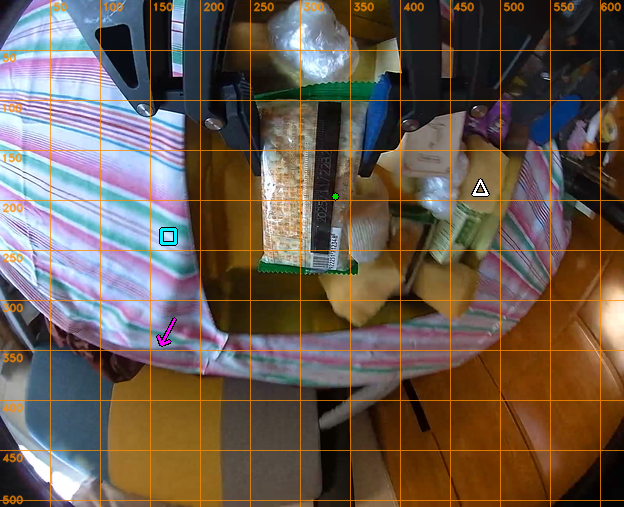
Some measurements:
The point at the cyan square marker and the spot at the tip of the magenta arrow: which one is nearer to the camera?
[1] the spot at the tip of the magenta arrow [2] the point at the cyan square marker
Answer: 2
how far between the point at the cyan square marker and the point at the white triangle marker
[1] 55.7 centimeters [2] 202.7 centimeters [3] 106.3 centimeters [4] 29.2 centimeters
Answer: 4
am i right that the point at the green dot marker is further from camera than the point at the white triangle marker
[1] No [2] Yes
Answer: 1
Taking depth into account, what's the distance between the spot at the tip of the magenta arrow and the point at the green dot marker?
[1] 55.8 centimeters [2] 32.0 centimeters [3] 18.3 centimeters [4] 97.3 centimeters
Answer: 2
